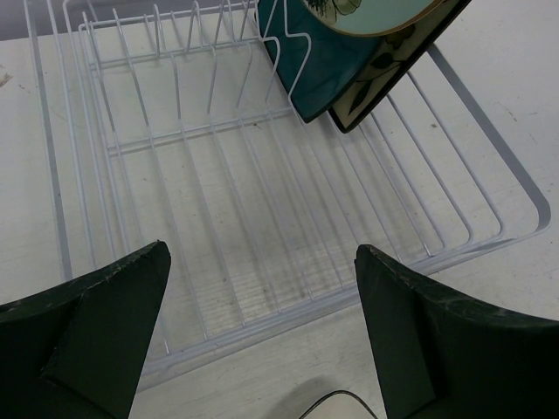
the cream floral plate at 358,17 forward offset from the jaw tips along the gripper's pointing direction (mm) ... 182
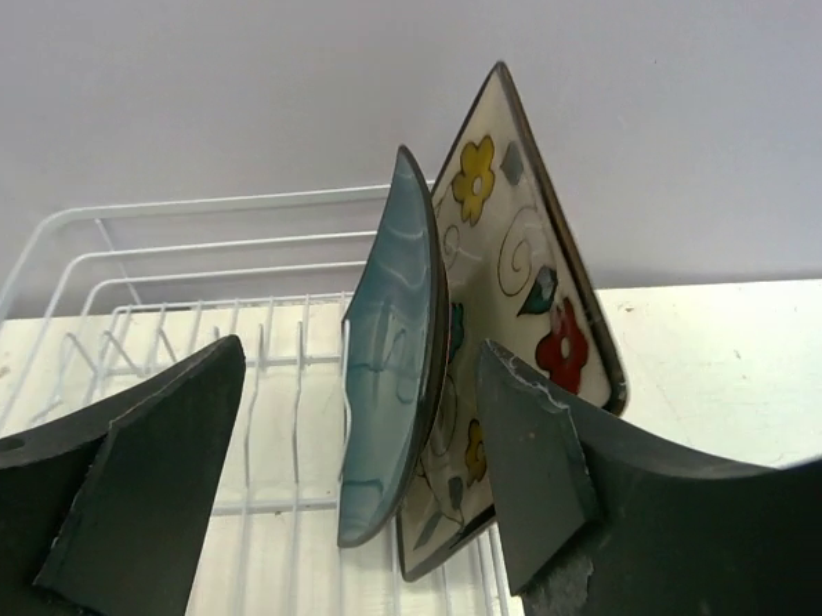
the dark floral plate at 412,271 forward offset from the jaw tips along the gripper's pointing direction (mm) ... 80
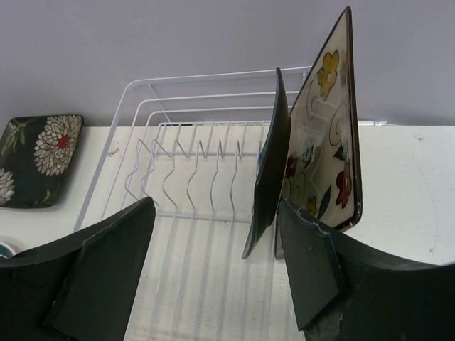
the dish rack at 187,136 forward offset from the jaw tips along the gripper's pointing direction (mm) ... 280
